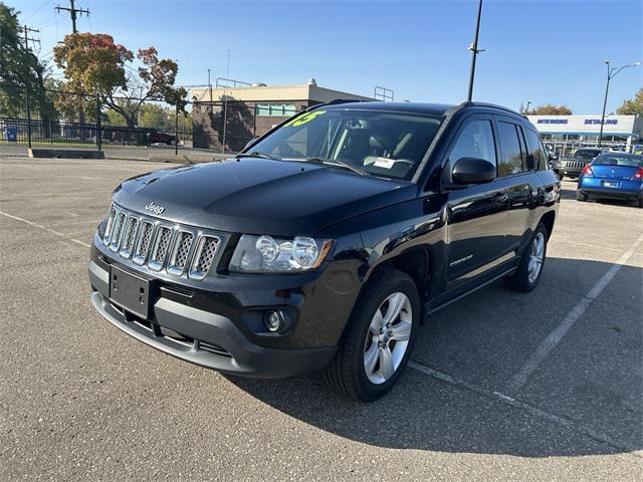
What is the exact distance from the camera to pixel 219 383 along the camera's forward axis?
320 cm

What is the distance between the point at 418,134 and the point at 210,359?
223 cm

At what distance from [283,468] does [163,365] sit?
4.26 feet

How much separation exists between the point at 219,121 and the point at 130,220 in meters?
44.2

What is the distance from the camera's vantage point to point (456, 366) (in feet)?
12.1

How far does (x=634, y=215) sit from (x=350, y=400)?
42.7 ft

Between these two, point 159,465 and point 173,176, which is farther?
point 173,176

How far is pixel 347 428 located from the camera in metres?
2.83

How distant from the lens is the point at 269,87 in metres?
41.8

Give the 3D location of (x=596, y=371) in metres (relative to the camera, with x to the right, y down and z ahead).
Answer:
(2.07, 0.98, 3.81)

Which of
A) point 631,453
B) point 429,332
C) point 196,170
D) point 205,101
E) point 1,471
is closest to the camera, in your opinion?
point 1,471

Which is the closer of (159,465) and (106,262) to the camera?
(159,465)

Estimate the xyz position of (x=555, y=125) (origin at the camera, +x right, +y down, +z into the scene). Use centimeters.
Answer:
(2653, -1318, 5750)

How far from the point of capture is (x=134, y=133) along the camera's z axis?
3725 centimetres

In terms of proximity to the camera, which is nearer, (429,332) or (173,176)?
(173,176)

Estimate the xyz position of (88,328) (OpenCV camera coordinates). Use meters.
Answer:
(-1.79, 0.67, 3.89)

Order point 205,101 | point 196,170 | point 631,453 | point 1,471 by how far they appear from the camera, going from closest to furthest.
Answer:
point 1,471 < point 631,453 < point 196,170 < point 205,101

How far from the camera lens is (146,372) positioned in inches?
129

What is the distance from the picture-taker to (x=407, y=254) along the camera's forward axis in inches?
128

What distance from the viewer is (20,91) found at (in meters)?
36.2

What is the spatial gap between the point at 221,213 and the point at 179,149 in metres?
39.9

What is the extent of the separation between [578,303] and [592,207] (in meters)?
10.4

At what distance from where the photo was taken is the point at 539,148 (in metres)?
5.70
